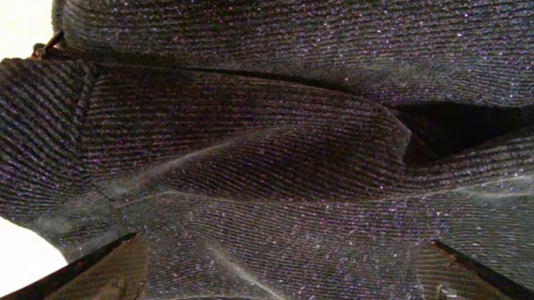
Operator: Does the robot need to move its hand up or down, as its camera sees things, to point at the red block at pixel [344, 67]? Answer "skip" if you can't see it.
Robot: skip
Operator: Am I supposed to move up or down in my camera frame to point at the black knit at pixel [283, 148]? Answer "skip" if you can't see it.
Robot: up
